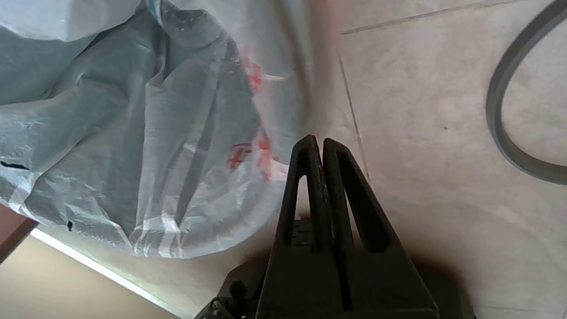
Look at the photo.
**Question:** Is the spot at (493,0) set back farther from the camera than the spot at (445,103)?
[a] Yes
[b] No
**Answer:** [b]

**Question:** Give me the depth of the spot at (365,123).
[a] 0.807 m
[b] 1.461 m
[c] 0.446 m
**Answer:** [c]

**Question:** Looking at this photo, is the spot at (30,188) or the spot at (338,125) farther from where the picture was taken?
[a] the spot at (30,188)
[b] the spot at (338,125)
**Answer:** [b]

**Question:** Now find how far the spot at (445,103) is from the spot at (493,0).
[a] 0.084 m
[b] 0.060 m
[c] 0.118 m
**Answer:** [c]

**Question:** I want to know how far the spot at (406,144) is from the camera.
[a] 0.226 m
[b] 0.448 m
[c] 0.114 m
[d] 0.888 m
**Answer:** [b]

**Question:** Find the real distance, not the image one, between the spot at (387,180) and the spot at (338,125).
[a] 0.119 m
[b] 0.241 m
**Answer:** [a]

